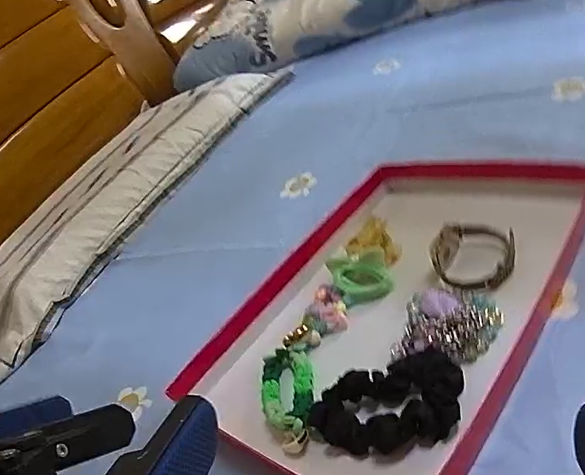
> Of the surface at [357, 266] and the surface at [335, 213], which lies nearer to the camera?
the surface at [357, 266]
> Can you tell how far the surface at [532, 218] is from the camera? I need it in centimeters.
33.9 cm
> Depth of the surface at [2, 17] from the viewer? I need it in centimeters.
93.3 cm
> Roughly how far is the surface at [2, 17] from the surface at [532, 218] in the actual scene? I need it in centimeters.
115.5 cm
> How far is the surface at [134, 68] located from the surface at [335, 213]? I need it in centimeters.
95.7 cm
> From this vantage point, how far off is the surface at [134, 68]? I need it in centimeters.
117.8 cm
